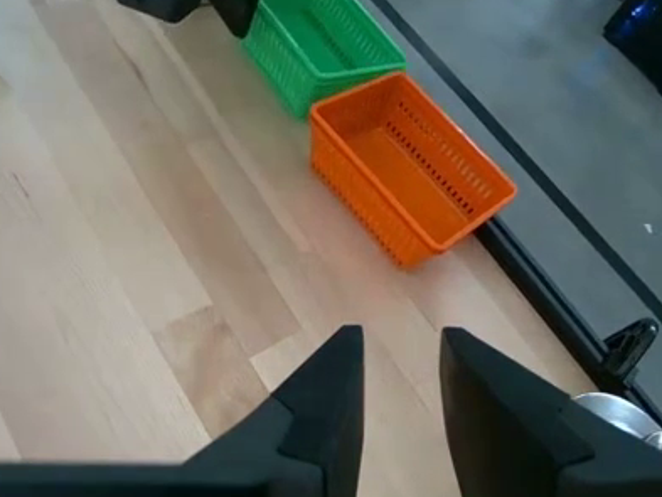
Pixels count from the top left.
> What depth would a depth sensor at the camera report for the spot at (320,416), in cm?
6.7
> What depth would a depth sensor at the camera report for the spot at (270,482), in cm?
3.5
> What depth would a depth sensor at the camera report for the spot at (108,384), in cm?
34.3
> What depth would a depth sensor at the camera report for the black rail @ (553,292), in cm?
47.2
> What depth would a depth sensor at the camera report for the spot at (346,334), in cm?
9.7
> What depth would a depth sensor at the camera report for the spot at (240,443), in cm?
6.1
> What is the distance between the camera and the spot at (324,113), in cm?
45.6
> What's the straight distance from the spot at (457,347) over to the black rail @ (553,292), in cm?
41.9
